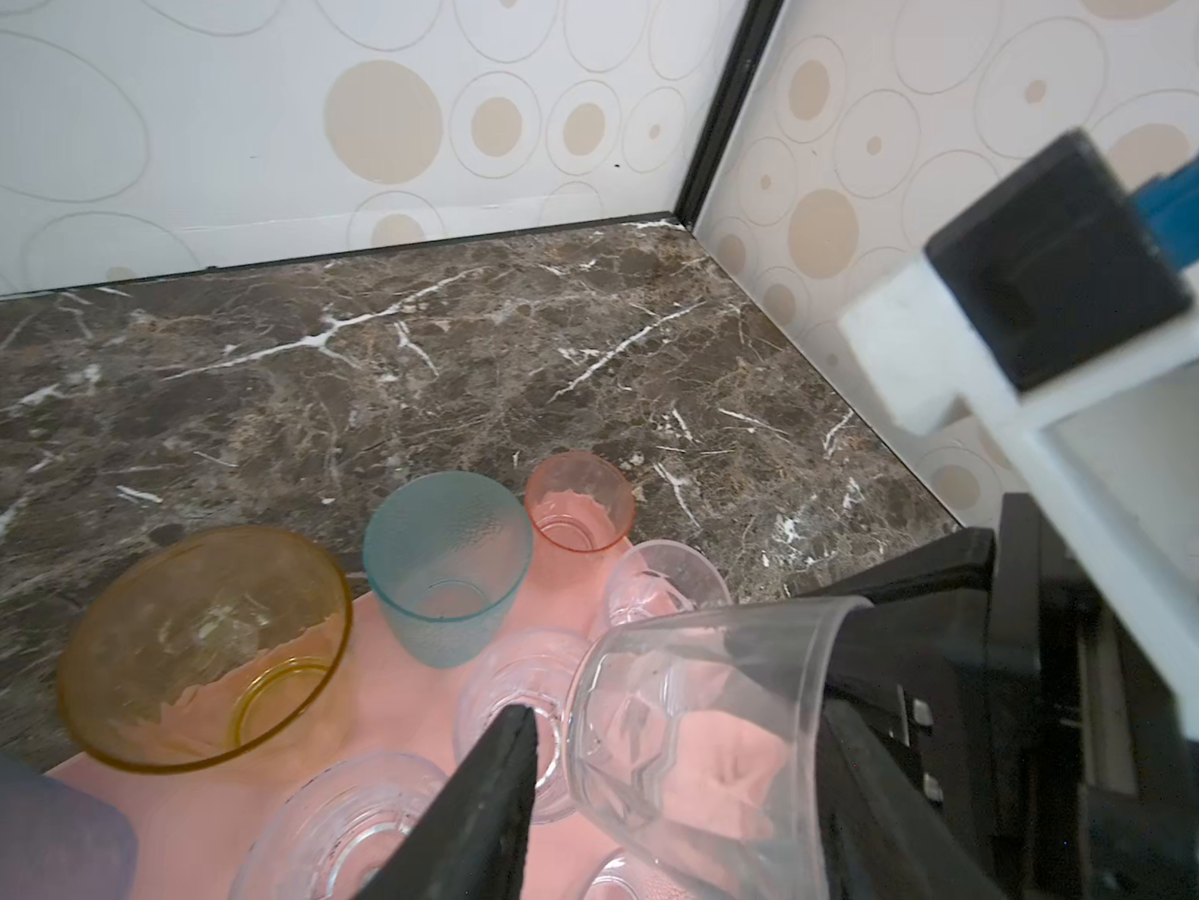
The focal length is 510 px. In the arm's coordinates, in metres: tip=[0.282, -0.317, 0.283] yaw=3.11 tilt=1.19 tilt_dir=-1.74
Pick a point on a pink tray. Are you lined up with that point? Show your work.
Pink tray: at (202, 813)
Where the gripper would land if lowered straight down: (506, 858)
Gap right in the image ≈ -0.153 m
Gap up in the image ≈ 0.015 m
Image right, in the arm's axes = (cos(yaw), sin(yaw)) = (cos(3.11), sin(3.11)) = (-1.000, 0.032)
Image up, in the arm's axes = (-sin(yaw), cos(yaw)) = (-0.032, -1.000)
Move = gap right × image right + gap up × image up = -0.153 × (-1.000, 0.032) + 0.015 × (-0.032, -1.000) = (0.153, -0.020) m
New position = tip + move = (0.282, -0.317) + (0.153, -0.020) = (0.435, -0.337) m
Distance to move = √(0.153² + (-0.020)²) = 0.154 m
Lined up (within 0.02 m)? 0.154 ≥ 0.02, so no
